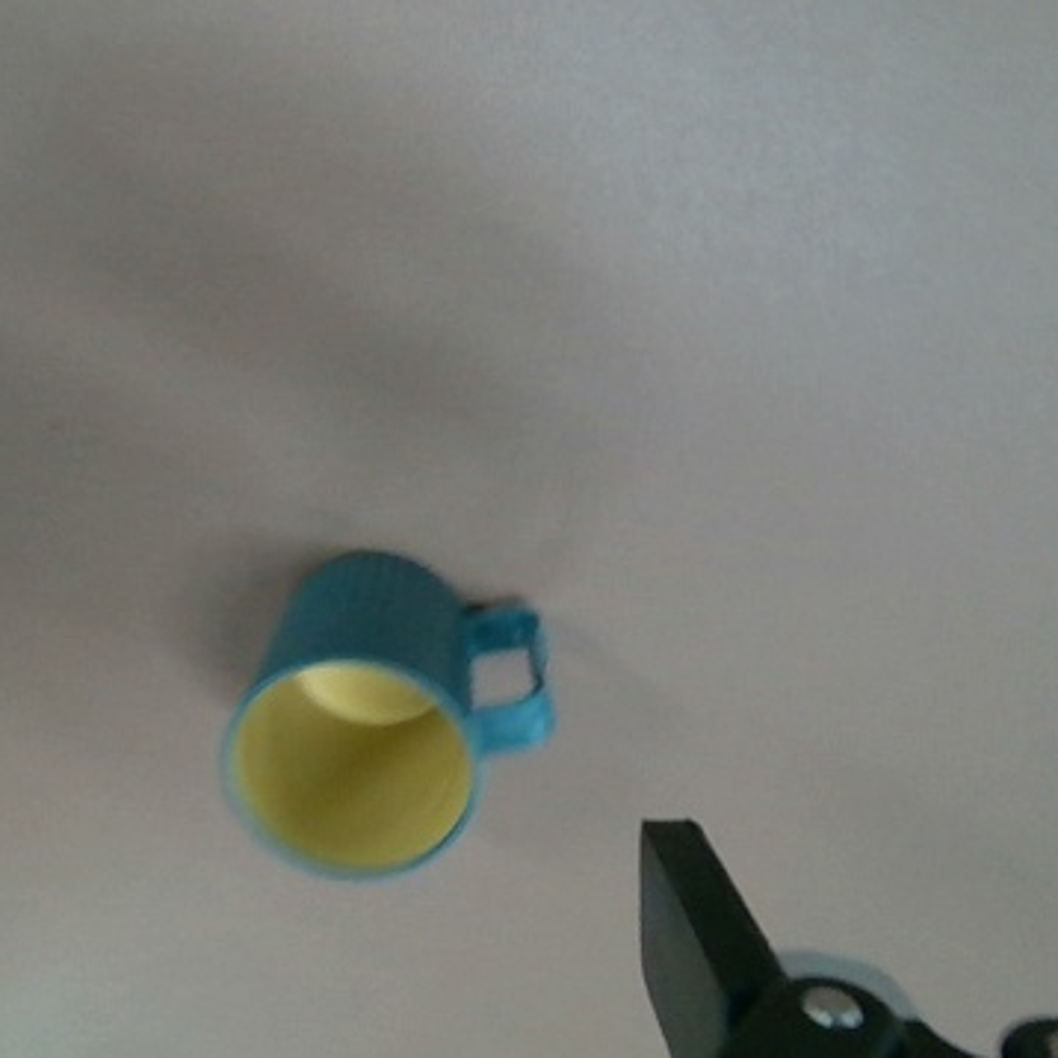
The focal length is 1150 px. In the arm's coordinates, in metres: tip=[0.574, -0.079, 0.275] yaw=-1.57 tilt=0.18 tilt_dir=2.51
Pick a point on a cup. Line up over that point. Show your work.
Cup: pixel (356, 749)
Spot straight below the gripper: (421, 397)
Gap right in the image ~ -0.024 m
Gap up in the image ~ -0.136 m
Image right, in the arm's axes = (cos(yaw), sin(yaw)) = (cos(-1.57), sin(-1.57)) = (0.001, -1.000)
Image up, in the arm's axes = (-sin(yaw), cos(yaw)) = (1.000, 0.001)
Move = gap right * image right + gap up * image up = -0.024 * (0.001, -1.000) + (-0.136) * (1.000, 0.001) = (-0.136, 0.024) m
New position = tip + move = (0.574, -0.079) + (-0.136, 0.024) = (0.438, -0.055) m
Length of the move = sqrt((-0.136)**2 + 0.024**2) = 0.138 m
Lined up already (within 0.02 m)? 0.138 >= 0.02, so no
